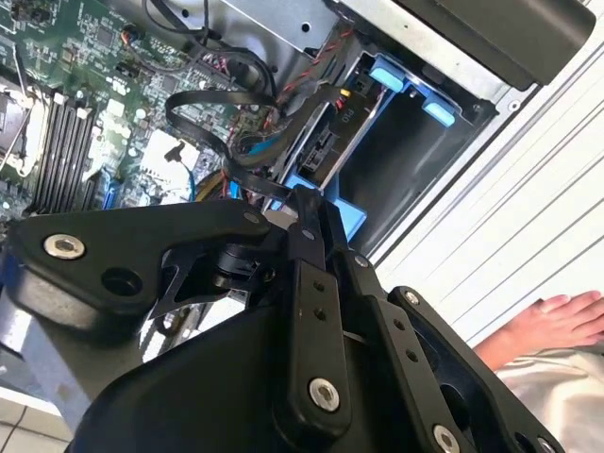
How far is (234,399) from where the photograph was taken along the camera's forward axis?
0.214 feet

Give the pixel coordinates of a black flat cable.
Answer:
[208, 97]

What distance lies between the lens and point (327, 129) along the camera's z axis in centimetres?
20.0

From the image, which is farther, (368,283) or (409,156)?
(409,156)

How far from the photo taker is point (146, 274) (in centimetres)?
7.4

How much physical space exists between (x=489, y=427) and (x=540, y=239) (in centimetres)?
38.2

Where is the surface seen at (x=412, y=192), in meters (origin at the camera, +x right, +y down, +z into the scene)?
(0.066, -0.019, 0.219)

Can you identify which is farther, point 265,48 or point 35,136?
point 35,136

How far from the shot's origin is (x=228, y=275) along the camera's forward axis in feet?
0.36

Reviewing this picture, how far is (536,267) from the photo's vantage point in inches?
16.52

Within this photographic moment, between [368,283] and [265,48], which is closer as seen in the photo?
[368,283]

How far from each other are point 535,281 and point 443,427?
44.2cm

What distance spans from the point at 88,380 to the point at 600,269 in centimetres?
65.2

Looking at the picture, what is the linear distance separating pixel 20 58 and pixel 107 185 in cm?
12.5

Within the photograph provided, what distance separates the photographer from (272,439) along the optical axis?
6.2cm

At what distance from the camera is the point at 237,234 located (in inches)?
4.13

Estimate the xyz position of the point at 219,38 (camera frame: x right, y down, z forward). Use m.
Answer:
(-0.066, -0.151, 0.300)

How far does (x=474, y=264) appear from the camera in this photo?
0.42 meters
